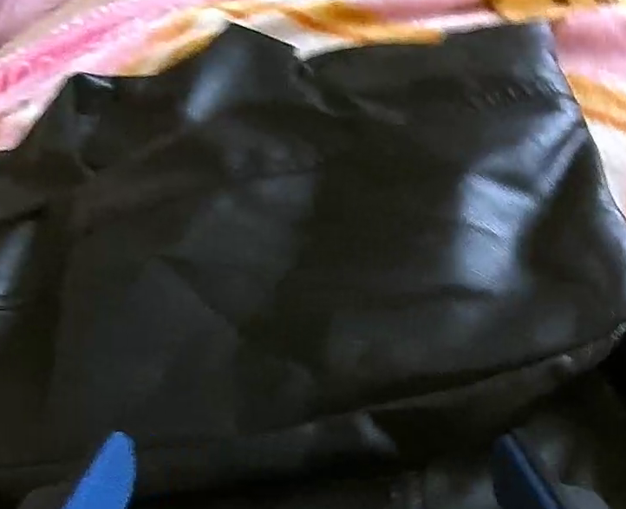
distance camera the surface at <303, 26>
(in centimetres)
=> I'd estimate 35.8 cm.
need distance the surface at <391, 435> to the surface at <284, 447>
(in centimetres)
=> Looks like 3.0 cm.
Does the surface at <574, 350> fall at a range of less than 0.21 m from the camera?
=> yes
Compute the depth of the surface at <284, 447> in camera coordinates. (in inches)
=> That's 5.6 in.
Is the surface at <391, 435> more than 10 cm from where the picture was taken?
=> yes
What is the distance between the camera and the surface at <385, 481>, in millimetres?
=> Estimated at 140 mm.
